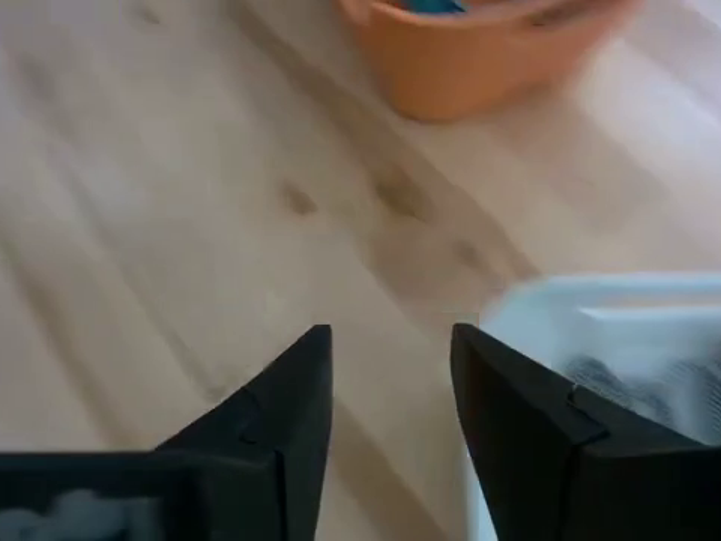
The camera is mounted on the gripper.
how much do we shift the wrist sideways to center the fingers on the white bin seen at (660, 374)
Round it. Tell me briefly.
Looks like 10 cm right.
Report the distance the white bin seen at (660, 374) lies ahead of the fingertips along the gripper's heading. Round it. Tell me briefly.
The white bin seen at (660, 374): 6 cm.
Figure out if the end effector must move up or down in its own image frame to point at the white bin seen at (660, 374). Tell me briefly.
In the picture, down.
